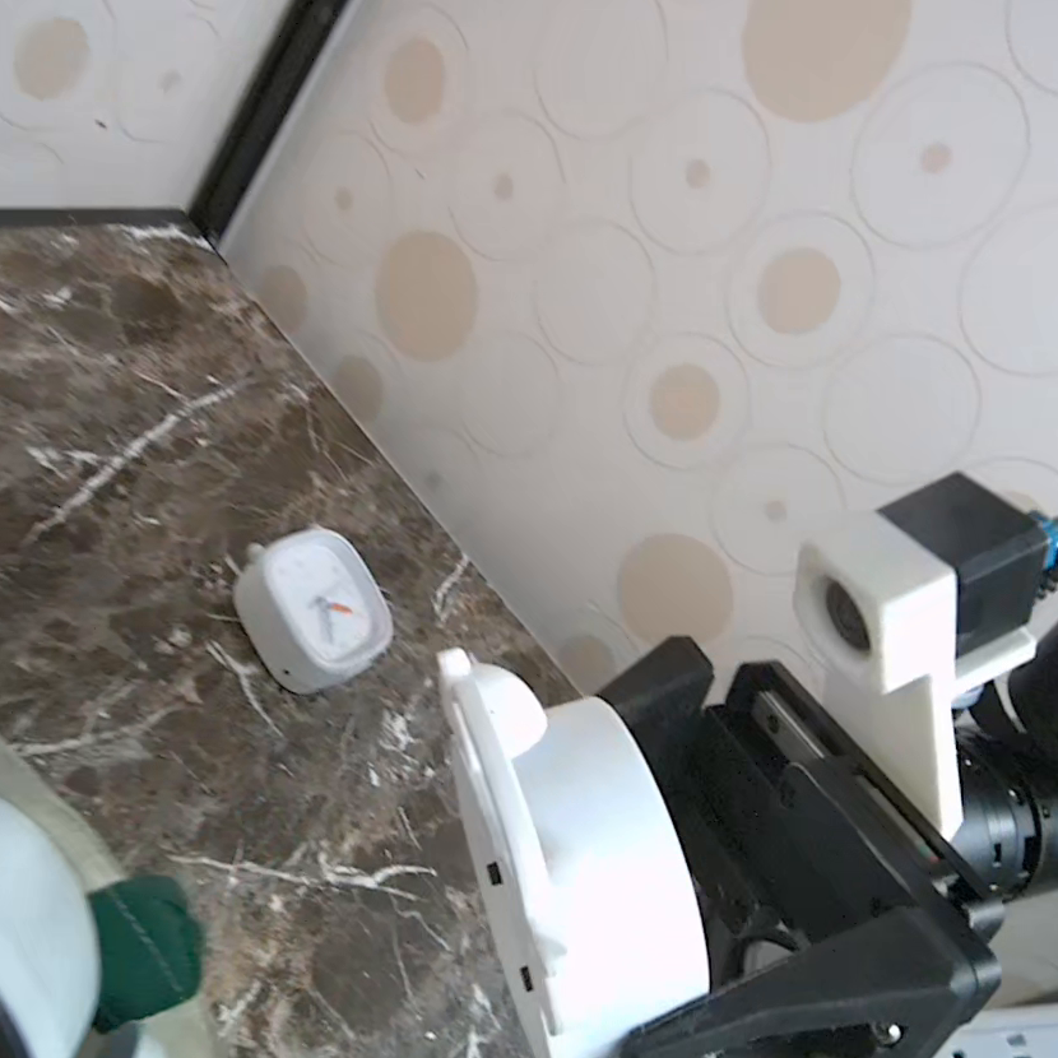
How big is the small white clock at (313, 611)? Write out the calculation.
Actual size ≈ 9.3 cm
Opposite edges: (278, 540), (347, 678)
Size in the image = √((347 − 278)² + (678 − 540)²) = 154 px
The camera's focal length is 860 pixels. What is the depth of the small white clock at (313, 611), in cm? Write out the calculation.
Depth = focal length × actual size / size in the image = 860 × 9.3 / 154 = 51.9 cm
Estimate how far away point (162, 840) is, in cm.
44.0
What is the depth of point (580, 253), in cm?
70.1
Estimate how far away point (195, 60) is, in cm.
68.3
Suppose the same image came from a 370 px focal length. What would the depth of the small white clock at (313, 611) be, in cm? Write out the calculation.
Depth = focal length × actual size / size in the image = 370 × 9.3 / 154 = 22.3 cm
